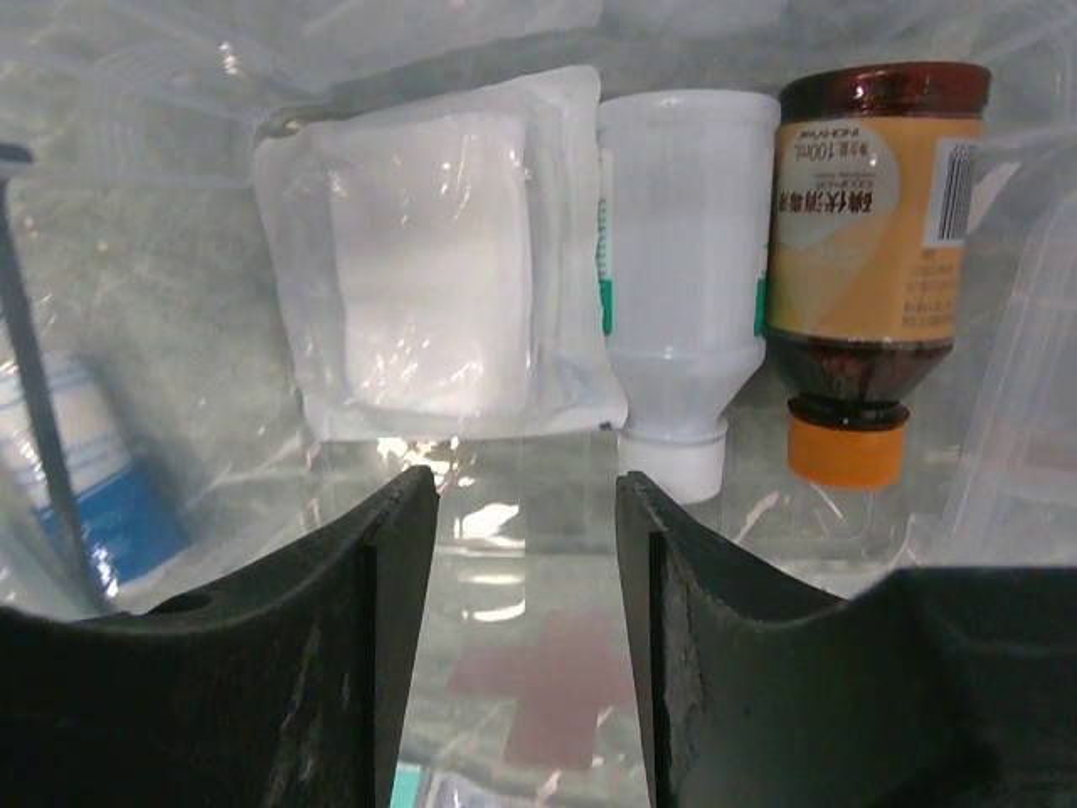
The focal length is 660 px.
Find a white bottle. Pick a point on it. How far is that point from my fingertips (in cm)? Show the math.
Where the fingertips would meet: pixel (537, 474), depth ≈ 14.9 cm
White bottle: pixel (685, 155), depth ≈ 14.6 cm
Forward = object depth - fingertip depth = 14.6 - 14.9 = -0.3 cm
Right of the fingertips ≈ 3.3 cm
Down from the fingertips ≈ -7.1 cm
Distance = sqrt(forward^2 + right^2 + down^2) = sqrt((-0.3)^2 + 3.3^2 + (-7.1)^2) = 7.8 cm
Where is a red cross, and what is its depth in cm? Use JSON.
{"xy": [562, 680], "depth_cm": 23.8}
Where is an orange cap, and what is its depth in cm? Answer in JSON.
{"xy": [843, 458], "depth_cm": 16.7}
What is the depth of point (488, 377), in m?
0.190
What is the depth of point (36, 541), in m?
0.251
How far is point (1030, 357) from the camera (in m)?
0.190
